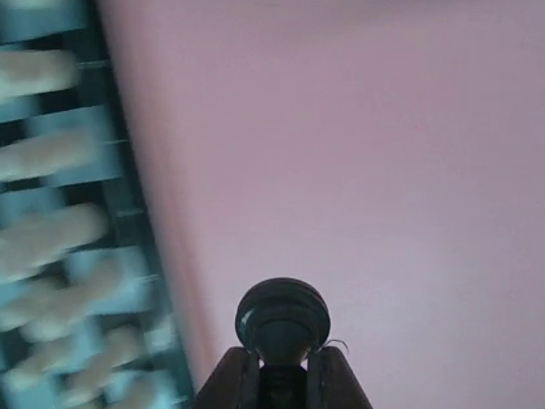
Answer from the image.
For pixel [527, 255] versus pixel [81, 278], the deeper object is pixel [81, 278].
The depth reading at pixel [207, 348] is 25.0 cm.
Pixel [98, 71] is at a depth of 21.2 cm.
